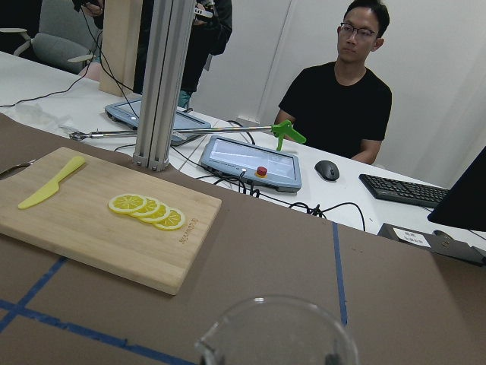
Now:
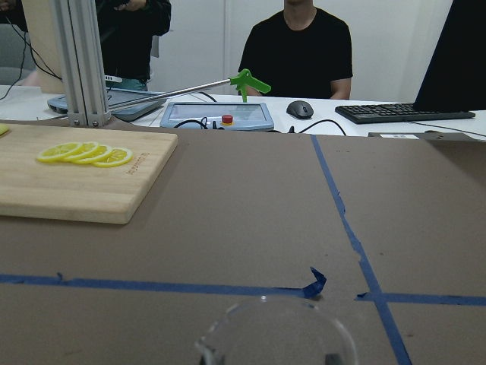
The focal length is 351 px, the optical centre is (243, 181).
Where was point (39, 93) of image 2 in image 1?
[97, 89]
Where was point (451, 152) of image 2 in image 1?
[449, 273]
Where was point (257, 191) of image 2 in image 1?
[279, 282]
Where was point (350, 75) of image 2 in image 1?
[382, 138]
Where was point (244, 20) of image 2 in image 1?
[296, 51]
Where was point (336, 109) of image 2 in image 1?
[360, 176]
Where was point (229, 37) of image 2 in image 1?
[277, 62]
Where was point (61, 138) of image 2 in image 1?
[128, 183]
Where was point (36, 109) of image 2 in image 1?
[93, 111]
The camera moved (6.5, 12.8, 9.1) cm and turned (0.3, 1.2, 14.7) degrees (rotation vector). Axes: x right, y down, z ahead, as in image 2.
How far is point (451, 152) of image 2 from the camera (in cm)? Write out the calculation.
Match in image 1: (449, 273)
Lens distortion: small
Corrected for the turn = (449, 273) rotated by (-0.3, -1.2, -14.7) degrees = (456, 220)
Parallax in y = 220 - 152 = 68 px
Pixels from centre = 220 - 181 = 39 px
Depth = (focal length * move down - pixels from centre * move ahead) / parallax = (351 * 12.8 - 39 * 9.1) / 68 = (4492.8 - 354.9) / 68 = 4137.9 / 68 = 60.9 cm
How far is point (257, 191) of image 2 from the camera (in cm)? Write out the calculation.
Match in image 1: (279, 282)
Lens distortion: small
Corrected for the turn = (279, 282) rotated by (-0.3, -1.2, -14.7) degrees = (296, 272)
Parallax in y = 272 - 191 = 81 px
Pixels from centre = 272 - 181 = 91 px
Depth = (focal length * move down - pixels from centre * move ahead) / parallax = (351 * 12.8 - 91 * 9.1) / 81 = (4492.8 - 828.1) / 81 = 3664.7 / 81 = 45.2 cm
